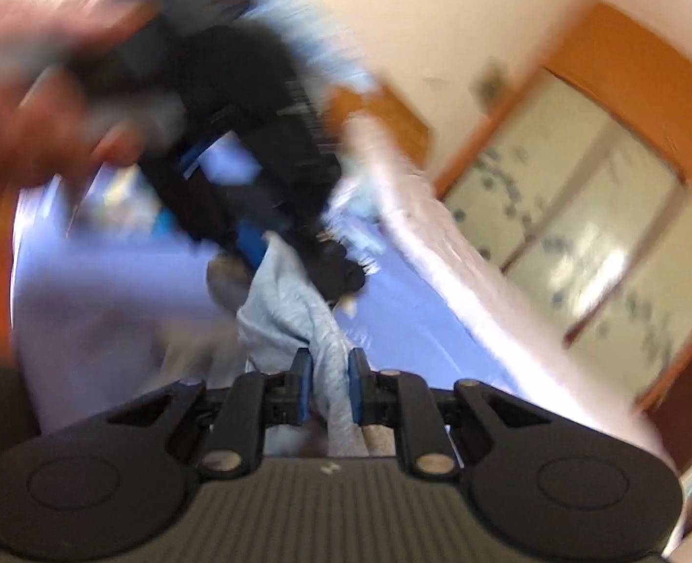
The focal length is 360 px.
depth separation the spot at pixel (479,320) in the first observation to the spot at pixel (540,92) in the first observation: 46 in.
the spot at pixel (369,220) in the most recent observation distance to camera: 39 in.
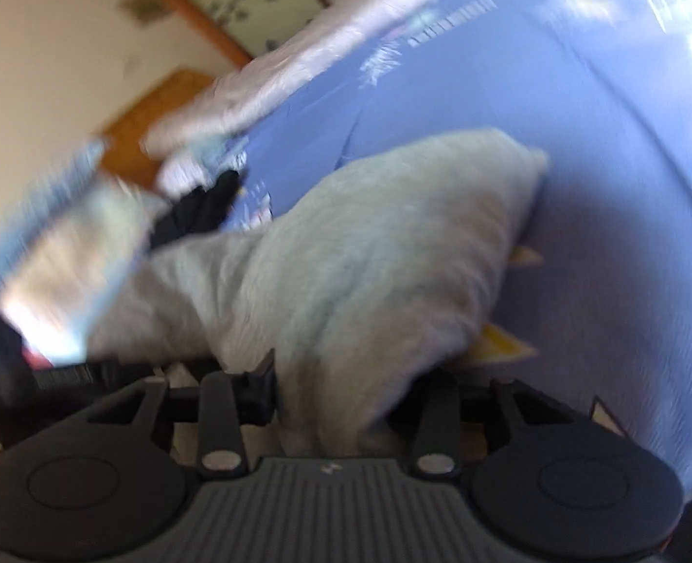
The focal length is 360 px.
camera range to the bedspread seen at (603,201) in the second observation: 5 in.
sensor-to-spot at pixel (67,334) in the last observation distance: 27 in.
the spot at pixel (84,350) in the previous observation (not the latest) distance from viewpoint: 7 in.
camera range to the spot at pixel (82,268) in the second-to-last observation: 9 in.
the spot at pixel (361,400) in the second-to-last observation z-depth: 4 in.
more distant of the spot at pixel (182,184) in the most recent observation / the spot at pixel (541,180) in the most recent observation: The spot at pixel (182,184) in the most recent observation.
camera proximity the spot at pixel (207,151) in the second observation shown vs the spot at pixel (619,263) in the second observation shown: The spot at pixel (619,263) in the second observation shown.
